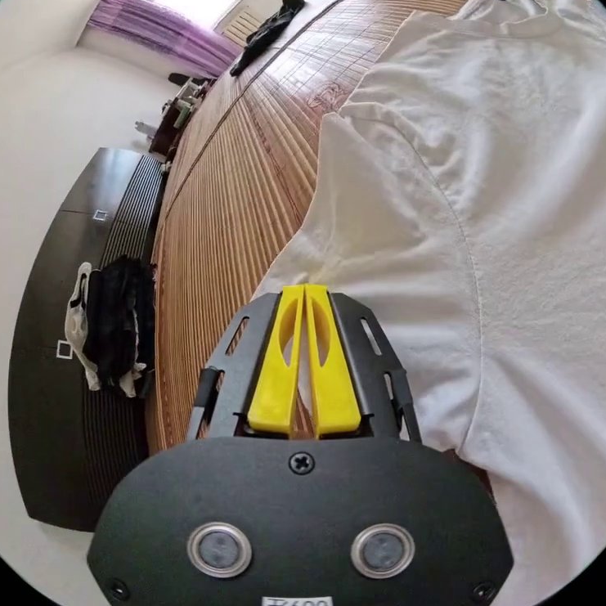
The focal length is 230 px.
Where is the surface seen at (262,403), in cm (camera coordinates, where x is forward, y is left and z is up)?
(7.0, 1.3, -3.2)

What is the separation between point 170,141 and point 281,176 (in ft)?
6.38

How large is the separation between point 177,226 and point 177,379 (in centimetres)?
38.8

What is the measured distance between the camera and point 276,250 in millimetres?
229

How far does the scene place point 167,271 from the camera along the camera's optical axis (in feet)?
1.74

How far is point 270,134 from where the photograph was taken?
0.28 meters

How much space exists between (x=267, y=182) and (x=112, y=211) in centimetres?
132.0

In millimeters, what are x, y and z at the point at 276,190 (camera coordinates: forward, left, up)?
(244, 31, 129)

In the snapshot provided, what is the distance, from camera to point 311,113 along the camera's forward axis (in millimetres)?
221

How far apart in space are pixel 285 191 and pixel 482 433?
0.26 m

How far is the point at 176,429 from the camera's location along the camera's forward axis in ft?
1.21

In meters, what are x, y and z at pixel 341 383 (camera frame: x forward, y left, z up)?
(0.076, -0.013, -0.028)

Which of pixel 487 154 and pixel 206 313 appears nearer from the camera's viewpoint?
pixel 487 154

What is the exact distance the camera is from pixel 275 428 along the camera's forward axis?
0.07 metres

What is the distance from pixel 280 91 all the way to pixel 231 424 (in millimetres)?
452

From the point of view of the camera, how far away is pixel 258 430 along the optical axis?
65mm

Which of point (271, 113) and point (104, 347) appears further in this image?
point (104, 347)

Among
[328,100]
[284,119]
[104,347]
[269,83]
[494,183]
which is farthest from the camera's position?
[104,347]

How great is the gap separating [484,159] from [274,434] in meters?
0.18

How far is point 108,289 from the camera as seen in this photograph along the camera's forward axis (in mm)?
462

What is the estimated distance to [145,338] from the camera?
0.52 meters

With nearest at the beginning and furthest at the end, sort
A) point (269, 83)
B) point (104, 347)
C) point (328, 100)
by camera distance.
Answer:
point (328, 100), point (269, 83), point (104, 347)

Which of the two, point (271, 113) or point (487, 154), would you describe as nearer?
point (487, 154)
